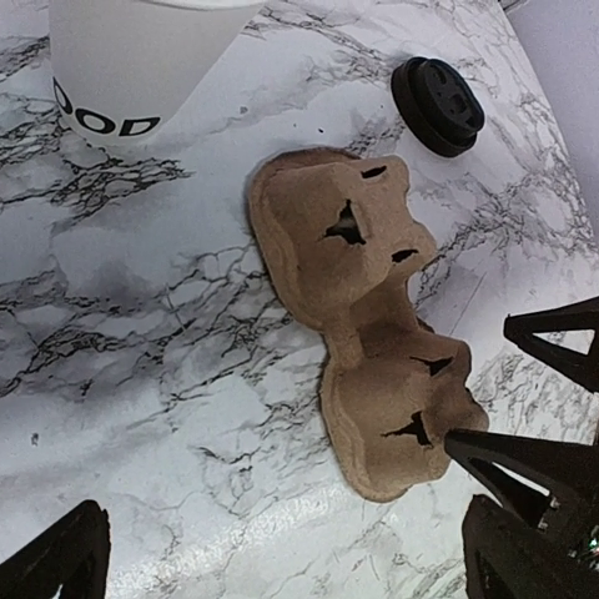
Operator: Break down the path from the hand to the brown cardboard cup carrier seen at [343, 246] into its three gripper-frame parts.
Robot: To get to the brown cardboard cup carrier: 3 centimetres right, 3 centimetres up and 13 centimetres forward.
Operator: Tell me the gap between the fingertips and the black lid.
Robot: approx 30 centimetres
